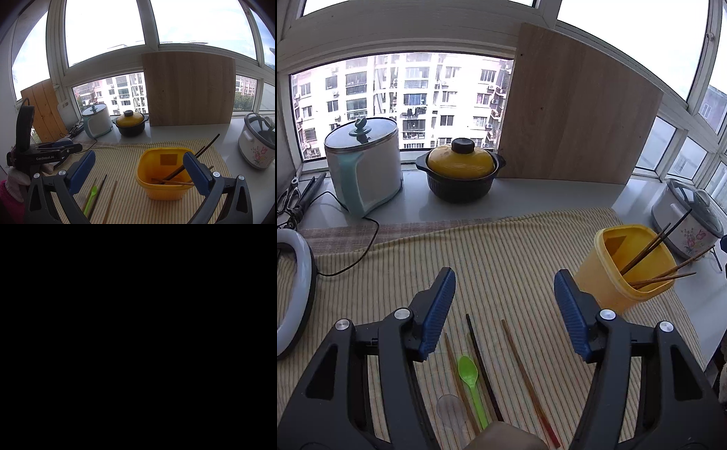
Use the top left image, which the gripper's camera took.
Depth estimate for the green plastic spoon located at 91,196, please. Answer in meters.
Somewhere near 0.264 m.
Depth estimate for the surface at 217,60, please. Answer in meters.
Somewhere near 0.375 m.
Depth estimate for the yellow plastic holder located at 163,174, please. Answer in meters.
Somewhere near 0.298 m.
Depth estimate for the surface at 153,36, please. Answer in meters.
Somewhere near 0.419 m.
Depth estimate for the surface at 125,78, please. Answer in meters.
Somewhere near 0.625 m.
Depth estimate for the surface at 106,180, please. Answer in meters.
Somewhere near 0.328 m.
